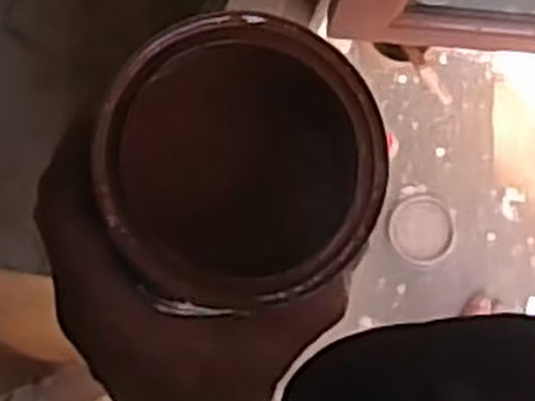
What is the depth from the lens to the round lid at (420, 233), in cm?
139.1
